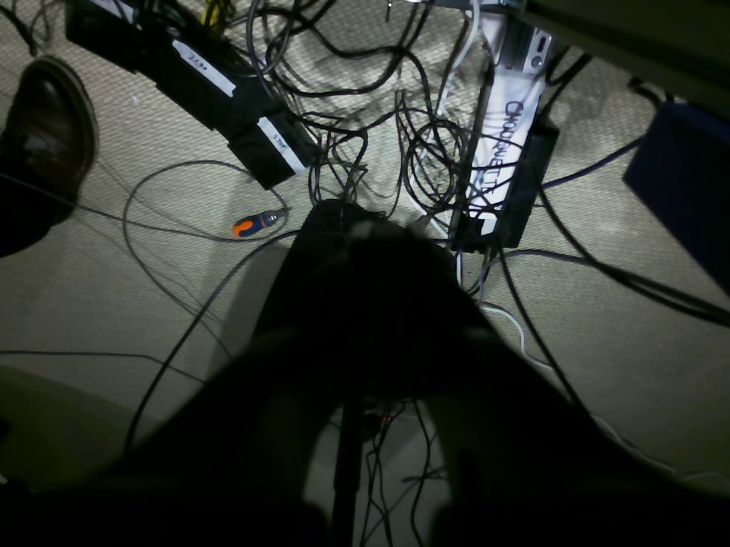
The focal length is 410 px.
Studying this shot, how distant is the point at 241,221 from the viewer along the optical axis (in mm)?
782

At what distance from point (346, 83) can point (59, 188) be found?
1.794 ft

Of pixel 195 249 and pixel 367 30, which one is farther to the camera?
pixel 195 249

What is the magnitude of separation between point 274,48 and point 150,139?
0.878 feet

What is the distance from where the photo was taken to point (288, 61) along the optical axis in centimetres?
61.7

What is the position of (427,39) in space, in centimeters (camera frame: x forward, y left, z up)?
(57.7, -8.9, 32.9)

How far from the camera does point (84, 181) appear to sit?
768 millimetres

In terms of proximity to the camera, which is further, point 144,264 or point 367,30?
point 144,264

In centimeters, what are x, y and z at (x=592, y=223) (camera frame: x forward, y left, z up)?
(70.0, -40.0, 8.7)

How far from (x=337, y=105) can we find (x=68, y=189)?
509mm

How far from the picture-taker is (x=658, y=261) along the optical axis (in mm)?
722

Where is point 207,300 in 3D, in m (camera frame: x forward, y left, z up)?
(0.908, 0.336, -0.058)

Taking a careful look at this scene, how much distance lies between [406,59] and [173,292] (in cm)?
65.9

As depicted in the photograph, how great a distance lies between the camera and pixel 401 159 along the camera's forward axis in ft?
2.246

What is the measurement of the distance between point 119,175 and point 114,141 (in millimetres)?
62

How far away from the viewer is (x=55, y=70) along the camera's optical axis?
63.8 cm

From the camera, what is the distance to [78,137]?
0.697 metres

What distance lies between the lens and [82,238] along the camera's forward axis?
0.832m

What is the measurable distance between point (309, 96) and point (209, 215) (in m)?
0.294

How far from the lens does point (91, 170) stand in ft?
2.475
